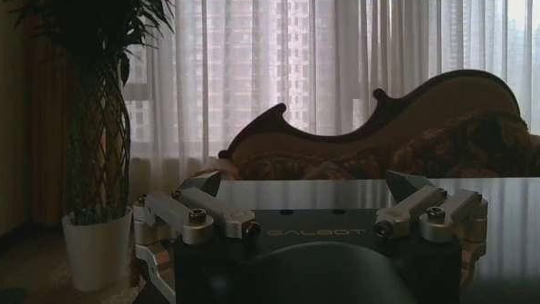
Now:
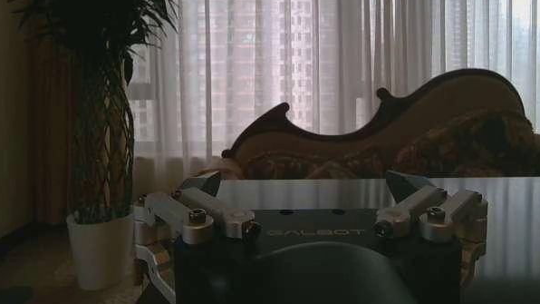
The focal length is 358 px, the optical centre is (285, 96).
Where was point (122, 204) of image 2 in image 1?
[118, 205]
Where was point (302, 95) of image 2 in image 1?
[299, 96]
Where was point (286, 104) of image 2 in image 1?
[283, 105]
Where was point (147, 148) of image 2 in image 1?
[143, 149]
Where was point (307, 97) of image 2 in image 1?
[304, 98]
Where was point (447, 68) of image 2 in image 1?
[443, 69]
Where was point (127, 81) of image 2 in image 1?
[123, 81]
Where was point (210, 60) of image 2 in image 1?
[207, 60]
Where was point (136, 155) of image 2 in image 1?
[132, 156]
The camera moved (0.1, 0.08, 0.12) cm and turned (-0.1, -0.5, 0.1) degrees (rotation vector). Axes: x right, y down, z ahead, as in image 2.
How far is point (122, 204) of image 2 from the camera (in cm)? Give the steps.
Match in image 1: (118, 205)
Lens distortion: small
With the camera's turn undone = (118, 205) rotated by (0.1, 0.5, -0.1) degrees = (122, 204)
Shift in x = 122 − 122 = 0 px, too small to triangulate
Depth by eye ≈ 188.5 cm
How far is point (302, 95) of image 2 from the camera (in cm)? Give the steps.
Match in image 1: (299, 96)
Lens distortion: small
With the camera's turn undone = (299, 96) rotated by (0.1, 0.5, -0.1) degrees = (302, 95)
Shift in x = 302 − 302 = 0 px, too small to triangulate
Depth by eye ≈ 253.4 cm
